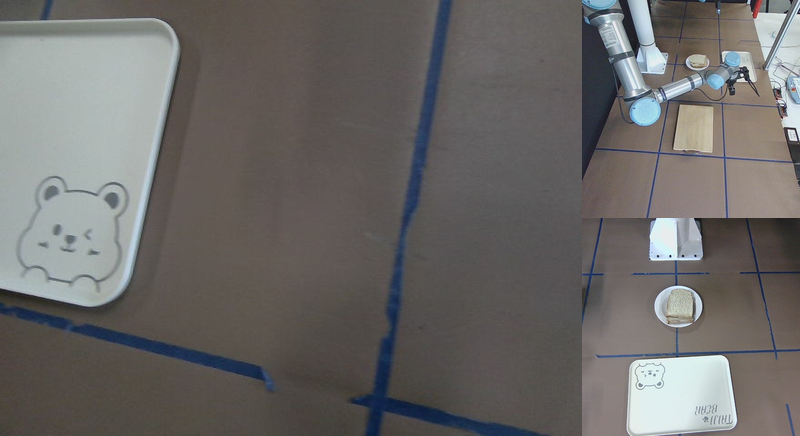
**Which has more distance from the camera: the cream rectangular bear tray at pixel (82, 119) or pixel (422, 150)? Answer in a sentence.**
The cream rectangular bear tray at pixel (82, 119) sits farther back.

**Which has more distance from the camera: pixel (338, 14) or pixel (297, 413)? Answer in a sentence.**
Pixel (338, 14) sits farther back.

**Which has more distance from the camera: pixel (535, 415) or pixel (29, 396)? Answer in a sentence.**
Pixel (29, 396) sits farther back.

